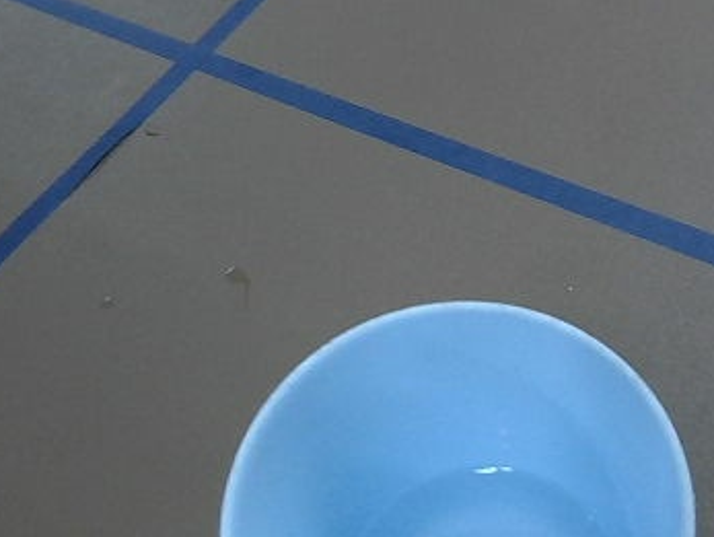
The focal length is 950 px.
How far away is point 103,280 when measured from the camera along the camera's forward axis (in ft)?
1.008

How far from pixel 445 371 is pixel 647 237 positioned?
11.3cm

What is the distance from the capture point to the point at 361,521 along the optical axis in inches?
8.29

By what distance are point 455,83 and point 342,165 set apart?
0.165 ft

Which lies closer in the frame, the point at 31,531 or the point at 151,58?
the point at 31,531

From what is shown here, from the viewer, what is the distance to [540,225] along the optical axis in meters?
0.284

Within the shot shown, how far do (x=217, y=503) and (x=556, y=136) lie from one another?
0.154 meters

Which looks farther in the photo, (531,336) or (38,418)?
(38,418)

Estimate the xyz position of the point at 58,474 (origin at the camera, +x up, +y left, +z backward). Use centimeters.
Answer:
(-5.8, 8.3, -26.9)

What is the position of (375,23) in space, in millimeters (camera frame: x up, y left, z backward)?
(91, -7, -353)

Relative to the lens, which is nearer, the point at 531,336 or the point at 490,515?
the point at 531,336

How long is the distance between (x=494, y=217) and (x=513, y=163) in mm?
22

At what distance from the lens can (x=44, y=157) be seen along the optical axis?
1.138 feet

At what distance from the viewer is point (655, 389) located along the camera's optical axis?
9.67 inches

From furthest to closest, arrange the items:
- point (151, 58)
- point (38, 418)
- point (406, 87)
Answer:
point (151, 58) > point (406, 87) > point (38, 418)

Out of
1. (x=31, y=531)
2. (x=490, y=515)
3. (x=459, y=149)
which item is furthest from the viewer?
(x=459, y=149)

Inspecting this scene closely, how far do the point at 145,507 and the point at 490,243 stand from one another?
0.123m

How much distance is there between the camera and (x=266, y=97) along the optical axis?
342mm

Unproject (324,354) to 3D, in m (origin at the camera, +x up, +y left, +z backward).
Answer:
(-0.016, 0.006, -0.174)

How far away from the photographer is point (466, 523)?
0.224 metres

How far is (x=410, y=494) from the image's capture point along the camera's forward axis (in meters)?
0.219

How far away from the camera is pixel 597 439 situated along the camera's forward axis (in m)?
0.184

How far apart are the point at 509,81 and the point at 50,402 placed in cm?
18.0
